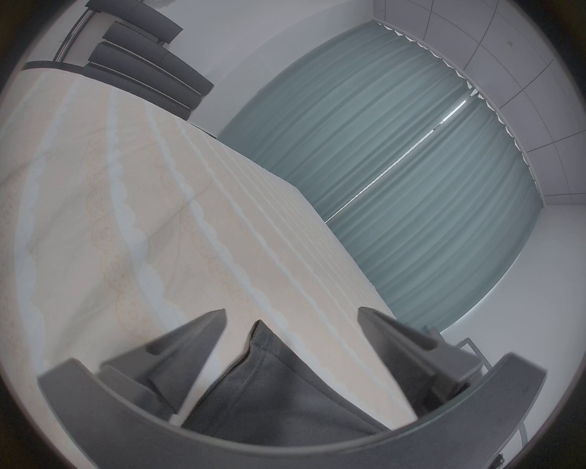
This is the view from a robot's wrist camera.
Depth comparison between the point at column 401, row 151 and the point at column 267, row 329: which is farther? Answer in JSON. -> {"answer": "point at column 401, row 151"}
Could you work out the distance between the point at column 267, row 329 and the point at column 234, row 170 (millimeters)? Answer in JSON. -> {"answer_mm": 326}
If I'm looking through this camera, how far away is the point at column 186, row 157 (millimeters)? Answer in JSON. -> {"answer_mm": 202}
